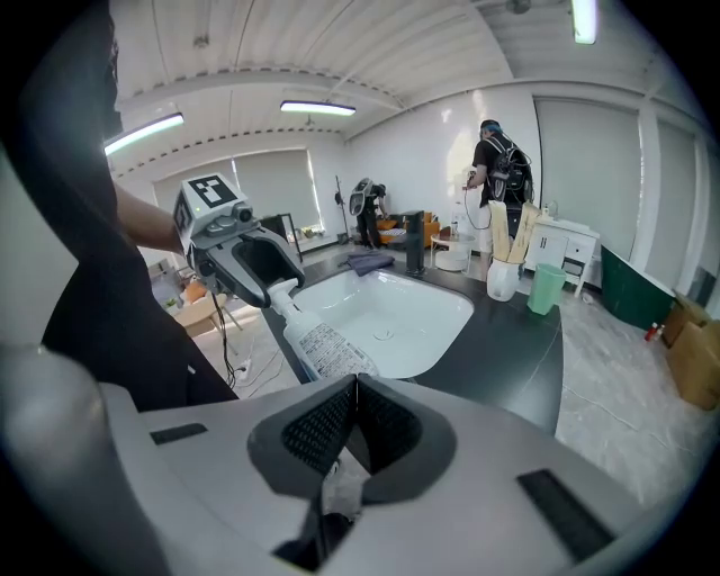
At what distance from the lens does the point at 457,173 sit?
2213mm

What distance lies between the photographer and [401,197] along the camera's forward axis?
128.43 inches

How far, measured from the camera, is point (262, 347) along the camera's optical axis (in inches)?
53.07

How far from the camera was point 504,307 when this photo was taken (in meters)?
0.301

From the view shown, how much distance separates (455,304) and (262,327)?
1.777 m

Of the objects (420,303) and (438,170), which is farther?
(438,170)

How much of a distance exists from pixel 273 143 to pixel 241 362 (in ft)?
13.887

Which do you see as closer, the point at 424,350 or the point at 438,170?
the point at 424,350

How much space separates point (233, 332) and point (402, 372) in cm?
191.2

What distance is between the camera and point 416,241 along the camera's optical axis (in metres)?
0.452

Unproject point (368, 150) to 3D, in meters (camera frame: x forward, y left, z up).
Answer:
(3.294, -0.181, 3.233)

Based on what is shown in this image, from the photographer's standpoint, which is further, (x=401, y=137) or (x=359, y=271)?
(x=401, y=137)

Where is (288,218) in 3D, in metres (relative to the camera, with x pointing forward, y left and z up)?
(3.282, 1.519, 1.494)

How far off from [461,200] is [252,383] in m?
3.341

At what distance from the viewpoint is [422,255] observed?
489 mm

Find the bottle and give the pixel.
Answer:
[327, 349]

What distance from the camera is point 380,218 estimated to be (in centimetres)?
371.9

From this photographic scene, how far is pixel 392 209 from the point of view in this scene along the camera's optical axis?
356.5 centimetres
